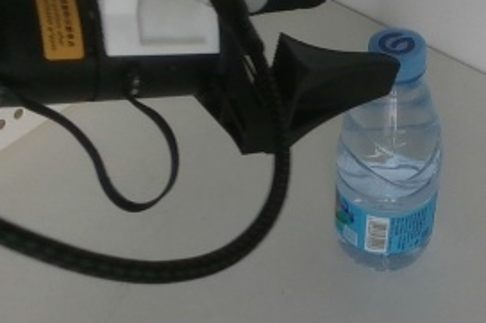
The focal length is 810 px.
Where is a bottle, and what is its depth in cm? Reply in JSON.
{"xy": [390, 127], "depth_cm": 44.5}
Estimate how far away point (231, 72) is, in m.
0.339
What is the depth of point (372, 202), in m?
0.477
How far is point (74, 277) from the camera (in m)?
0.530
